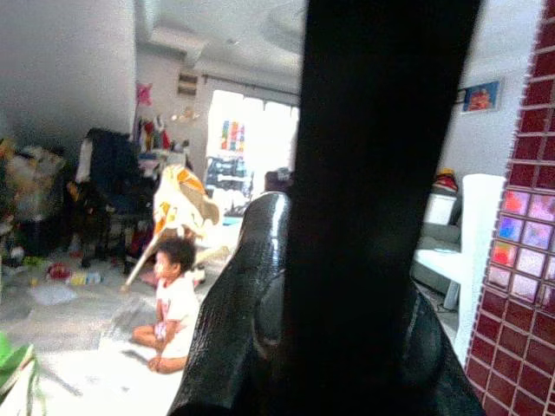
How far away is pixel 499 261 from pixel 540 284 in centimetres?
8.3

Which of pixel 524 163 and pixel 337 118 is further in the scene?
pixel 524 163

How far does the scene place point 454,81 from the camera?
0.174ft

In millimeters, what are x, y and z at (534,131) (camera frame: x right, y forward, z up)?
(457, 636, 133)

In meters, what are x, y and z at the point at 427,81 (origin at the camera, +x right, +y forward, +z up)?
(0.022, 0.053, 0.019)

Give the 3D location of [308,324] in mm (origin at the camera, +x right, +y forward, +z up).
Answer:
(5, 62, -21)

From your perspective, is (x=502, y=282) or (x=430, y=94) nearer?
(x=430, y=94)

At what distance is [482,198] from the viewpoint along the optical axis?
2.953 ft

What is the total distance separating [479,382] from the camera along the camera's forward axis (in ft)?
2.300

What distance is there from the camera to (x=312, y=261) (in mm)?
60

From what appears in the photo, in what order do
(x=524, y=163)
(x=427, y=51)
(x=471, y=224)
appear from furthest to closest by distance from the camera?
(x=471, y=224), (x=524, y=163), (x=427, y=51)

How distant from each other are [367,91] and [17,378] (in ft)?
3.666

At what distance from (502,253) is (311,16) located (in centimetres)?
75.9

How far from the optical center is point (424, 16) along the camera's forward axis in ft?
0.167

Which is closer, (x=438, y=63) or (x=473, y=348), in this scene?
(x=438, y=63)

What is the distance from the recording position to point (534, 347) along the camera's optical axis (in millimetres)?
608

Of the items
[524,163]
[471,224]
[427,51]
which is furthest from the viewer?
[471,224]

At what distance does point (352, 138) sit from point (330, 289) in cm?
2.5

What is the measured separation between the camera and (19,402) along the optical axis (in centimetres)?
87.8

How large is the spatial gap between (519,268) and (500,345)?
0.501 feet

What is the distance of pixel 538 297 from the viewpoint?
0.605m

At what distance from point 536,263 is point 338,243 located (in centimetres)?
71.3

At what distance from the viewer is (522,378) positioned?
24.60 inches
